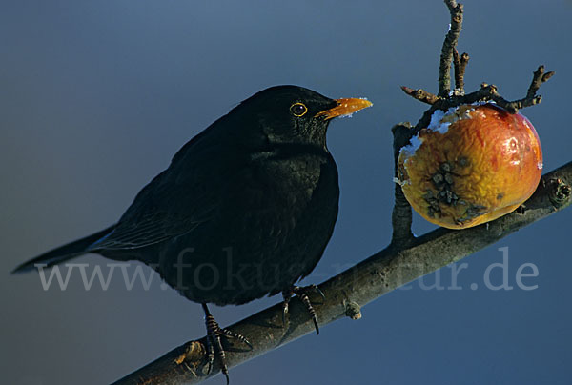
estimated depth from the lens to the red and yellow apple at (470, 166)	380 millimetres
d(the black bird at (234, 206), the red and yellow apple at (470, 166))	133 millimetres
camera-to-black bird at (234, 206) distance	459 millimetres
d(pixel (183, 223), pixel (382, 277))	113 millimetres
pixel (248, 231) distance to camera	454 millimetres
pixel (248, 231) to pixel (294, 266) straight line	34 millimetres
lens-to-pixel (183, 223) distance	485 millimetres
